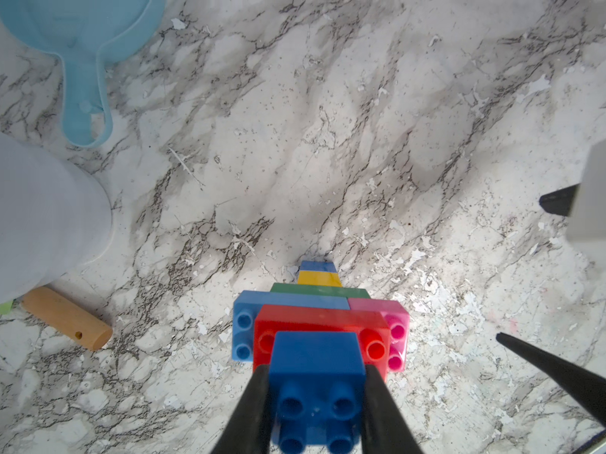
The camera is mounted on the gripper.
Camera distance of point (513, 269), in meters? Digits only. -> 0.246
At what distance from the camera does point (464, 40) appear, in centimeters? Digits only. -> 23.1
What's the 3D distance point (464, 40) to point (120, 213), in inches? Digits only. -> 14.1
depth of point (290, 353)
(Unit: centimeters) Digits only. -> 7.9
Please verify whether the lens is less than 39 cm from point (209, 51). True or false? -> true
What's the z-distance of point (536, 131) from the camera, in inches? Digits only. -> 9.3
